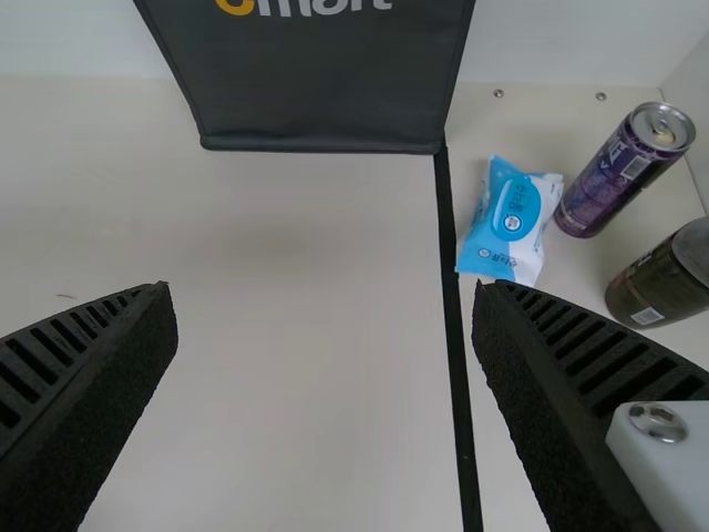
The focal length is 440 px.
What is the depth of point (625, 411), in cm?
6.3
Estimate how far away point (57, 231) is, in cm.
49.6
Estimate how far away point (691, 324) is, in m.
0.458
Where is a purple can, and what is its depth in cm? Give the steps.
Position in the image: (613, 175)
Edges: (601, 149), (641, 189)
Apparent span = sqrt((641 - 601)**2 + (189 - 149)**2) = 57 px
Real span ~ 5.4 cm
Depth = focal length * real span / apparent span = 440 * 5.4 / 57 = 41.7 cm
